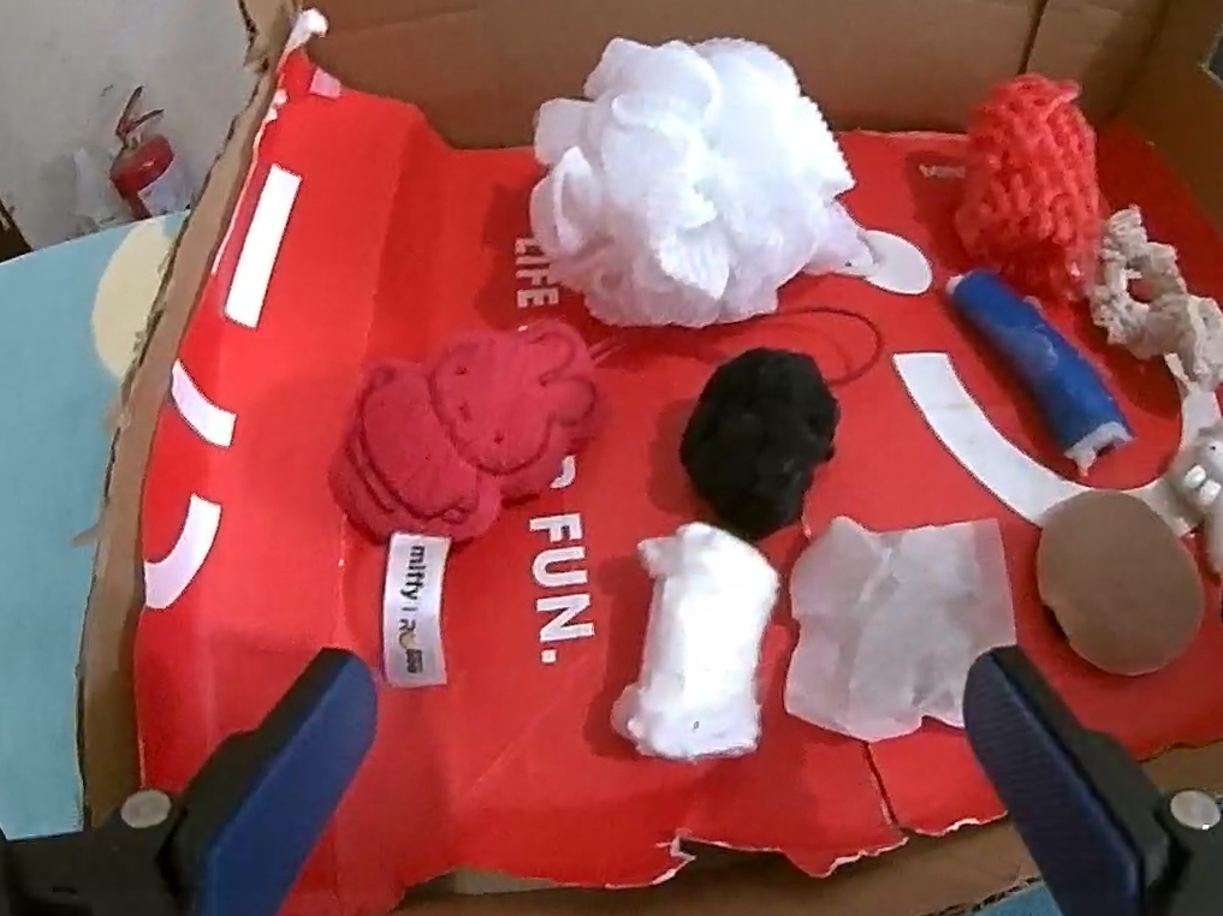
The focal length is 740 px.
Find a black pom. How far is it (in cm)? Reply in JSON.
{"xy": [757, 440], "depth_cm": 16.6}
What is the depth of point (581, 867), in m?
0.126
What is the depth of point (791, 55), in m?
0.249
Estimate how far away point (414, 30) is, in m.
0.217
